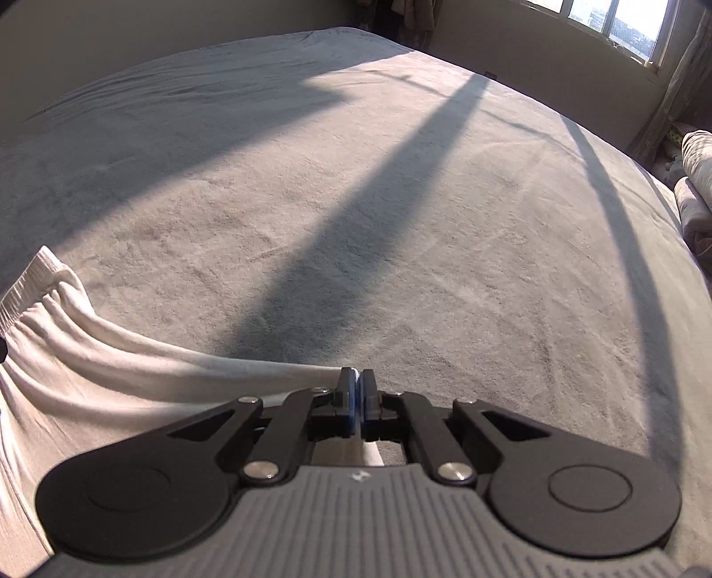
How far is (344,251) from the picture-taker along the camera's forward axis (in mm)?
253

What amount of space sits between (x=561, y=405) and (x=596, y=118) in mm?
2148

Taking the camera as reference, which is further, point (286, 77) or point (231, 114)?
point (286, 77)

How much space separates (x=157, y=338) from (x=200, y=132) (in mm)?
304

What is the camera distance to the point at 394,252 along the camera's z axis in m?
0.26

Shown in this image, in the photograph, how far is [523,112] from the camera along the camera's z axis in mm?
697

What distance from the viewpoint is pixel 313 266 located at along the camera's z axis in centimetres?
23.8

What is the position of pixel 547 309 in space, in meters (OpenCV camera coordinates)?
(0.161, 0.012, 0.249)

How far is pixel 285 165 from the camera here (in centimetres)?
32.0

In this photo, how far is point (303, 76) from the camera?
564 mm

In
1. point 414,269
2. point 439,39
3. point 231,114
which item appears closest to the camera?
point 414,269

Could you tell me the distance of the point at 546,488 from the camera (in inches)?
1.79

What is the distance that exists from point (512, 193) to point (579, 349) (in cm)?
22.2

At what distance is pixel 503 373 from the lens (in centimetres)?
20.5

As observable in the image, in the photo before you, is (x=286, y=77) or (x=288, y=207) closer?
(x=288, y=207)

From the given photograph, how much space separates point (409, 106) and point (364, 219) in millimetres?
365

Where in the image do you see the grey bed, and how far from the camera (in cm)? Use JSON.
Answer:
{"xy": [356, 200], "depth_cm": 29.8}

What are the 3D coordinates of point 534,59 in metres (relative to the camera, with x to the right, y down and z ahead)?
(1.095, -1.472, 1.443)
